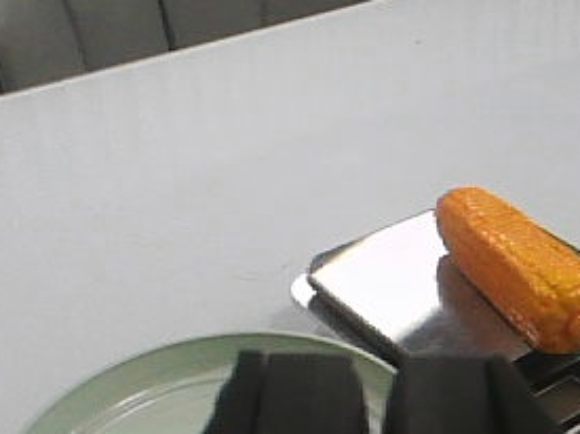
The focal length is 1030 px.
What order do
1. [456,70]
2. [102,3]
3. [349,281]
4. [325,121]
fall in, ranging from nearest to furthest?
[349,281], [325,121], [456,70], [102,3]

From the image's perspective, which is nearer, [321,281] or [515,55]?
[321,281]

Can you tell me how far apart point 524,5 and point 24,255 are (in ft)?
1.988

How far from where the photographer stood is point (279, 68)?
939mm

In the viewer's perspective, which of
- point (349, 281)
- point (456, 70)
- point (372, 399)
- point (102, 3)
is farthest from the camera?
point (102, 3)

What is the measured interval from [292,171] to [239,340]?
24.4cm

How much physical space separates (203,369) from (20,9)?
70.6 centimetres

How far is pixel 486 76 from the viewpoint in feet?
2.933

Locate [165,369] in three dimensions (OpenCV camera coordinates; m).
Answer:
(-0.062, 0.077, 0.531)

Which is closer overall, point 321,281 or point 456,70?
point 321,281

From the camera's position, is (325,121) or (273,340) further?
(325,121)

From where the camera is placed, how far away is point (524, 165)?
74.4 cm

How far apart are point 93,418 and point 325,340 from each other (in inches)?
4.72

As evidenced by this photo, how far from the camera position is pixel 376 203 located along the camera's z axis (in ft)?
2.331

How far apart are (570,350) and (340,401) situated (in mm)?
402

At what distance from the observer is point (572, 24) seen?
0.996 meters

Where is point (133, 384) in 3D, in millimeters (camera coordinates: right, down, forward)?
(-76, 83, 523)

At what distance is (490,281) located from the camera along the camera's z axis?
0.515 meters

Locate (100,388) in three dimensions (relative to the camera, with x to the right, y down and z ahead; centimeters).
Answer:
(-9.1, 8.3, 51.5)

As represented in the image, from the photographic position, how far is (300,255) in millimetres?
658

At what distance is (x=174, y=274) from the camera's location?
65.0 cm

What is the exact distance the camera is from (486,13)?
1035 millimetres

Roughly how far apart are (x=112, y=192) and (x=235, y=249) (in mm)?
126
